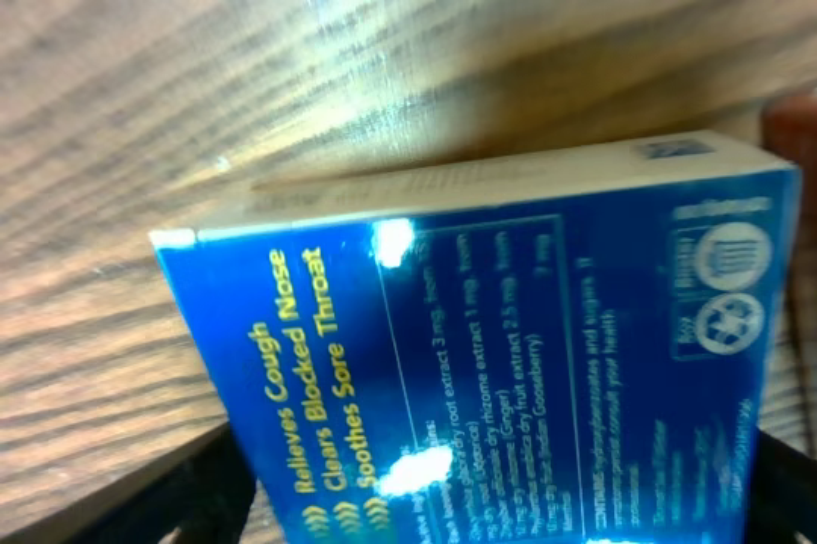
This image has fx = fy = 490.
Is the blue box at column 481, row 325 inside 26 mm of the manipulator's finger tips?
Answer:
No.
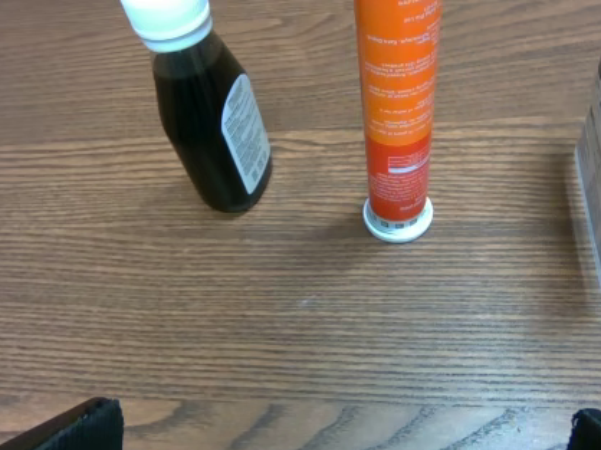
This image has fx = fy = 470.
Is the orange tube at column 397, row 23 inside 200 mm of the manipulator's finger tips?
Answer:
Yes.
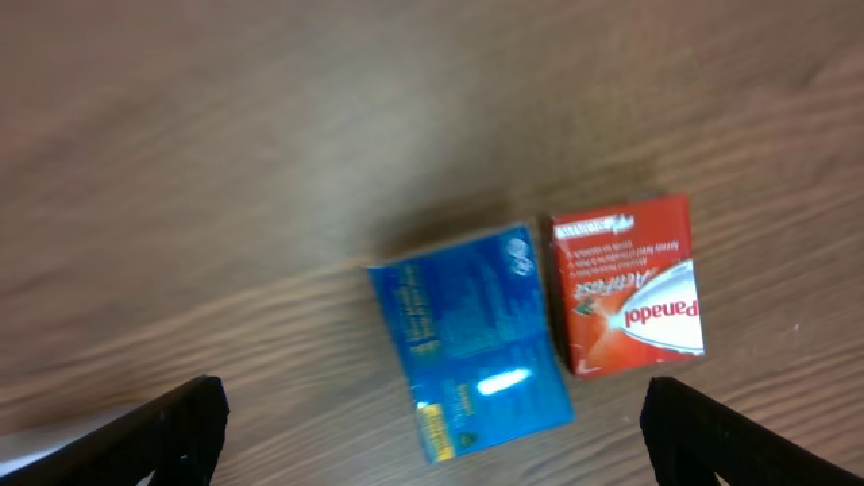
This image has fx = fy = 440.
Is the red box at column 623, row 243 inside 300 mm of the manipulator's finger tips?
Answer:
Yes.
